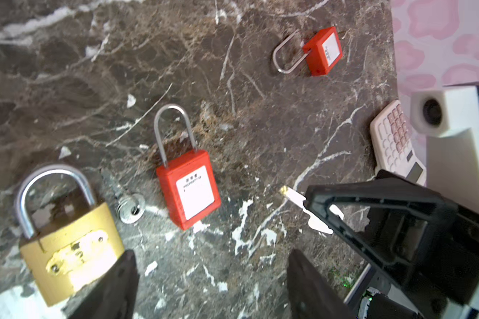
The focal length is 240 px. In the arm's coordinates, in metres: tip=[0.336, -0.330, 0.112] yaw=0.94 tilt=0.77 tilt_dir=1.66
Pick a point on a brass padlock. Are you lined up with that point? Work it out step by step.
Brass padlock: at (71, 246)
Going straight down, the gripper lands at: (126, 202)
Gap right in the picture ≈ -0.035 m
Gap up in the picture ≈ -0.015 m
Picture right, in the arm's axes = (cos(yaw), sin(yaw)) = (cos(0.94), sin(0.94)) = (0.590, 0.808)
Picture up, in the arm's axes = (-sin(yaw), cos(yaw)) = (-0.808, 0.590)
Move = gap right × picture right + gap up × picture up = -0.035 × (0.590, 0.808) + (-0.015) × (-0.808, 0.590) = (-0.009, -0.037) m
Goal = tip + move = (0.336, -0.330) + (-0.009, -0.037) = (0.327, -0.367) m
Length of the move = √((-0.009)² + (-0.037)²) = 0.038 m
Lined up (within 0.02 m)? 0.038 ≥ 0.02, so no
